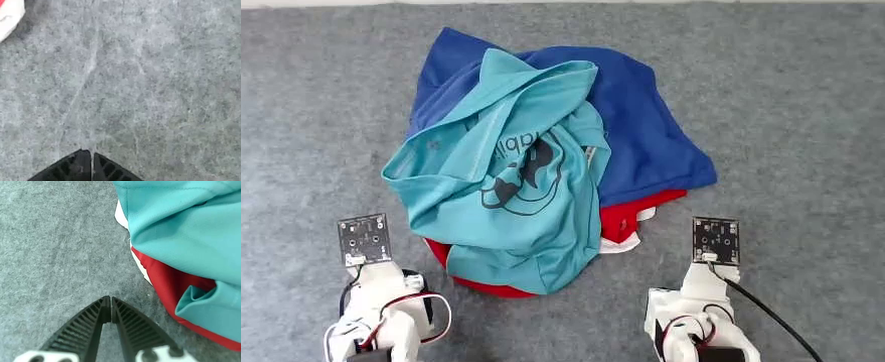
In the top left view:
the grey felt table seen at column 214, row 59 camera range ... 14.1cm.
the spot at column 141, row 163 z-depth ... 13.6cm.
the spot at column 209, row 174–the grey felt table seen at column 214, row 59 distance ... 4.6cm.
camera-to-spot at column 176, row 90 distance ... 14.0cm.
measured depth of the spot at column 209, row 174 ... 13.5cm.
